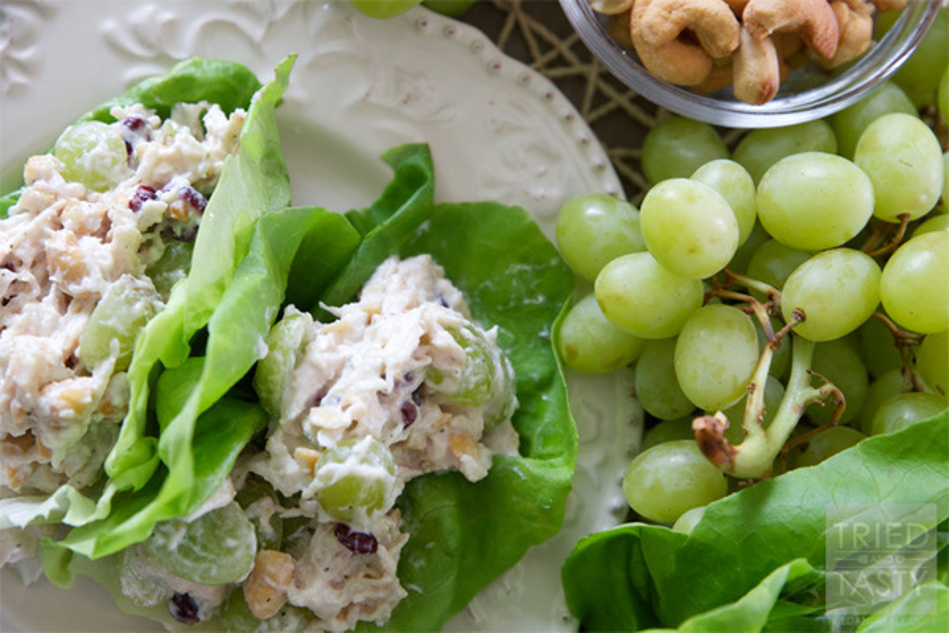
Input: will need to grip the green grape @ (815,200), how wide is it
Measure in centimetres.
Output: 2.0 centimetres
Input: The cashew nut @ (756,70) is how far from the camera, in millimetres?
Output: 302 millimetres or so.
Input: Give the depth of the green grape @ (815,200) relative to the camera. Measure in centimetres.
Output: Somewhere near 29.1 centimetres.
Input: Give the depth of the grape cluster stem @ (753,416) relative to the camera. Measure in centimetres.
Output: Roughly 28.3 centimetres.
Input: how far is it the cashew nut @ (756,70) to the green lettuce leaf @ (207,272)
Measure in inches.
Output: Roughly 4.8 inches in a straight line.
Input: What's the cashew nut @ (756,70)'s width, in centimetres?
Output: Probably around 1.0 centimetres.
